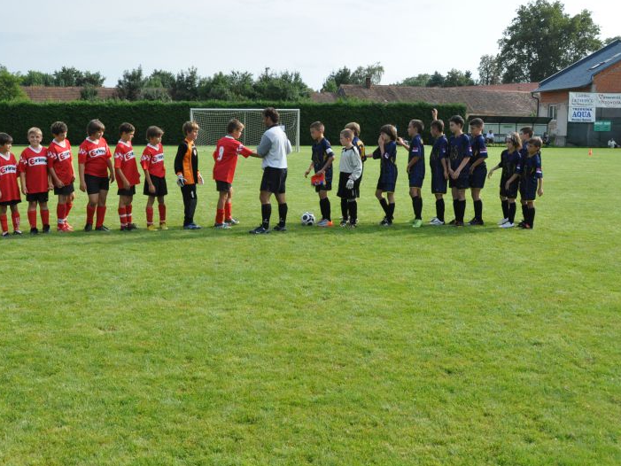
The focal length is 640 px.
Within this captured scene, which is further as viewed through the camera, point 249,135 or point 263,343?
point 249,135

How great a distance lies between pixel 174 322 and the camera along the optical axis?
5700 millimetres

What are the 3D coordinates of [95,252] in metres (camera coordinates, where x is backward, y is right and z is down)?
(-8.82, -3.02, 0.27)

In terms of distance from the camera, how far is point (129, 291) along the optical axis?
6773 millimetres

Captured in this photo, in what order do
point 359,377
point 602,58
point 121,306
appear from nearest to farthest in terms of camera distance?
point 359,377, point 121,306, point 602,58

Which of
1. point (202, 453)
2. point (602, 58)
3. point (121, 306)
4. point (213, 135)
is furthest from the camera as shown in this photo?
point (602, 58)

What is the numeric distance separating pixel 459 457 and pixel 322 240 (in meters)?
6.42

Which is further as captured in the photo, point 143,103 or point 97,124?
point 143,103

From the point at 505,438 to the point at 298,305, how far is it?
2889 millimetres

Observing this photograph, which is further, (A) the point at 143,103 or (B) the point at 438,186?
(A) the point at 143,103

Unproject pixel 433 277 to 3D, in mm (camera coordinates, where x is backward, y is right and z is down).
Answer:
(-7463, 1430, 520)

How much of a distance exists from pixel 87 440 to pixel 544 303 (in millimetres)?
4613

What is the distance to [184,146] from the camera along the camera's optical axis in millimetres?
10605

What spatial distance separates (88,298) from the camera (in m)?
6.47

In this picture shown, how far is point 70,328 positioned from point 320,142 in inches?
259

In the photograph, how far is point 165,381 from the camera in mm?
4438

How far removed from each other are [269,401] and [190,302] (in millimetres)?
2424

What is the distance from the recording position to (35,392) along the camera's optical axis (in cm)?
423

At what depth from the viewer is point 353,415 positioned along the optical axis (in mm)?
3996

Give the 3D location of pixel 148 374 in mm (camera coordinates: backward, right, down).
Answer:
(-4554, -1170, 1018)

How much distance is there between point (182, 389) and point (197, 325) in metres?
1.35

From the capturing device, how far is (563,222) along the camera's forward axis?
1170cm

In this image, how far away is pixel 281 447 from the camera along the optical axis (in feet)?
11.8
